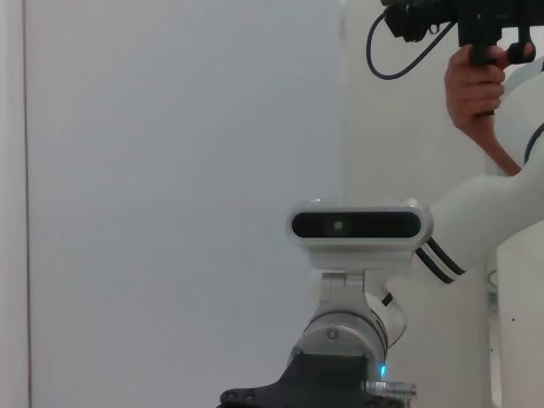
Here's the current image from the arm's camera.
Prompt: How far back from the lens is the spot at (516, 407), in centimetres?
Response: roughly 174.4 cm

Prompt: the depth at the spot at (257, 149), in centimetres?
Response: roughly 83.2 cm

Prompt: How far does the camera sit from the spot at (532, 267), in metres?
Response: roughly 1.747 m

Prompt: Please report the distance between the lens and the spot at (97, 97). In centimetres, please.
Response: roughly 85.5 cm

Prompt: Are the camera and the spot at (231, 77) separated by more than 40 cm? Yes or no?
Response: yes

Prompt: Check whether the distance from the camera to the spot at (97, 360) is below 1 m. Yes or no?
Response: yes

